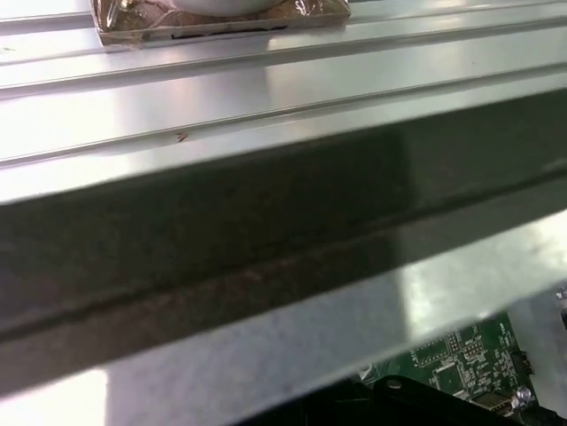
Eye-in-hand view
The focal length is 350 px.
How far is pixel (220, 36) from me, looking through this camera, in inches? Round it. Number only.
9
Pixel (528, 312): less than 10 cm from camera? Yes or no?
no
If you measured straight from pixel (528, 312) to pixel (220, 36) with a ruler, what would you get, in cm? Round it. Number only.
27
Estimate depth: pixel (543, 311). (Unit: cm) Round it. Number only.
23
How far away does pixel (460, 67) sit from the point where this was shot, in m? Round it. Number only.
0.26
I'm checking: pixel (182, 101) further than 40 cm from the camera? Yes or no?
no
